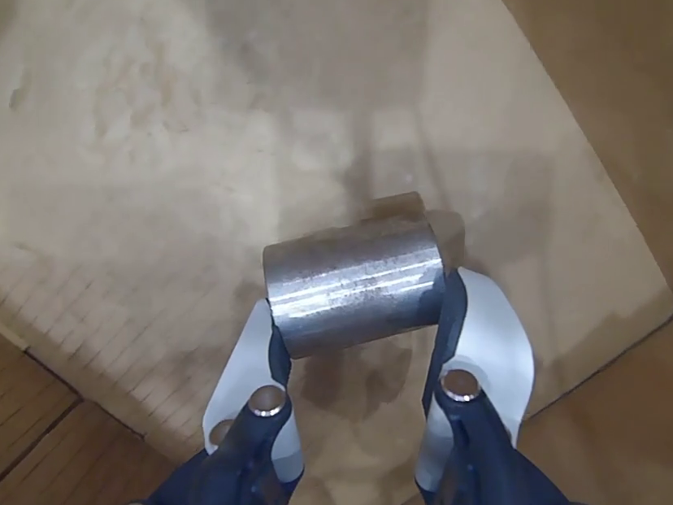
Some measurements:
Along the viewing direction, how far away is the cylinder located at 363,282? 11.1 centimeters
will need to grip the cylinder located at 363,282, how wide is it 3.4 centimeters
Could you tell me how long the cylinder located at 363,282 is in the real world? 5.0 centimeters
